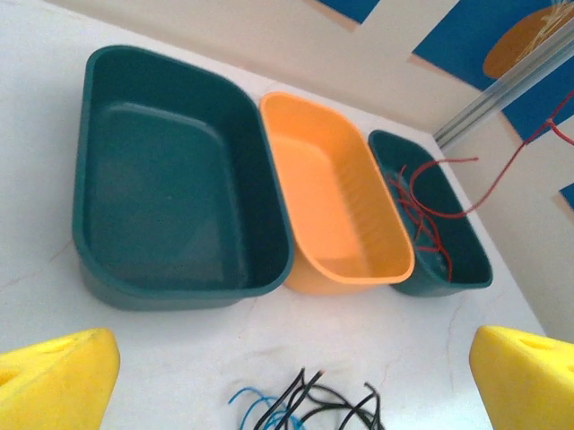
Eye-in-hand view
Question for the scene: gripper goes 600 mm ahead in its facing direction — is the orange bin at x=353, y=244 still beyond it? No.
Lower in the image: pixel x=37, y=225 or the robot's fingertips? The robot's fingertips.
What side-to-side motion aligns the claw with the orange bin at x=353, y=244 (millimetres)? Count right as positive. 79
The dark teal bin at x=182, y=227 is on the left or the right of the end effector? left
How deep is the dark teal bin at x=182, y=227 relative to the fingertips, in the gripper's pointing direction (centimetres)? 21.6
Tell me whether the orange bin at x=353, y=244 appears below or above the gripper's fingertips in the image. Above.
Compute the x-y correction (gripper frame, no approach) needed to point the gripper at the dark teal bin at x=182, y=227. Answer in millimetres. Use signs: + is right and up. -99, -79
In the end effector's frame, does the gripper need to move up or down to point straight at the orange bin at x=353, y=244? down
